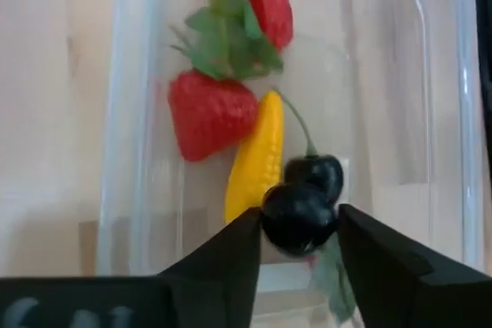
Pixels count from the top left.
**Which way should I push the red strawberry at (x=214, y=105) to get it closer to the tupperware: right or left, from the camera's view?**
Right.

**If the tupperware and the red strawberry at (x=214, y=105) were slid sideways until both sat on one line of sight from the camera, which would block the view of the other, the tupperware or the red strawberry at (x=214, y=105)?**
The red strawberry.

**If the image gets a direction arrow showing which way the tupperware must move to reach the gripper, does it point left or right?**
Left.

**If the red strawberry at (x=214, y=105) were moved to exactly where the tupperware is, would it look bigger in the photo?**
No.

